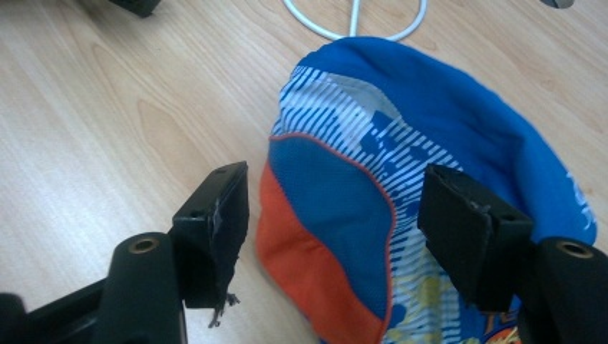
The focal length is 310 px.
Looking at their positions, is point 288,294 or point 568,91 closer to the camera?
point 288,294

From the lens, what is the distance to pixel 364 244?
0.543 feet

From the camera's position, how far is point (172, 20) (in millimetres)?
243

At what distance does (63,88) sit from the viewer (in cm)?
21.3

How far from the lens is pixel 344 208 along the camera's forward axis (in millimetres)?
174

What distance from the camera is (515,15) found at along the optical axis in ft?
0.981

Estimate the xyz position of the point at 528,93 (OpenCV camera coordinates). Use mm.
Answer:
(196, -68, 269)

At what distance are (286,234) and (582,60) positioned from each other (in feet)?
1.074

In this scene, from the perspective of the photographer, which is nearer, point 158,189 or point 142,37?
point 158,189

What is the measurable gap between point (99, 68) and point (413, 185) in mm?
227

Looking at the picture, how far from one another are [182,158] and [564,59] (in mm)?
347

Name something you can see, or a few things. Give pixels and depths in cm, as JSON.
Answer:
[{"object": "striped crown", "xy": [337, 108], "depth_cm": 18.2}, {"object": "orange brim", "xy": [301, 280], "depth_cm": 18.1}]

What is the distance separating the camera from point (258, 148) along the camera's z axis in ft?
0.715

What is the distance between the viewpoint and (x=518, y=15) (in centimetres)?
30.0

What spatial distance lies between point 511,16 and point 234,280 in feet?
1.121

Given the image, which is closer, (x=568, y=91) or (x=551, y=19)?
(x=568, y=91)

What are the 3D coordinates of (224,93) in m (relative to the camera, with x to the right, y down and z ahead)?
(-0.058, -0.057, 0.228)

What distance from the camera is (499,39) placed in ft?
0.939
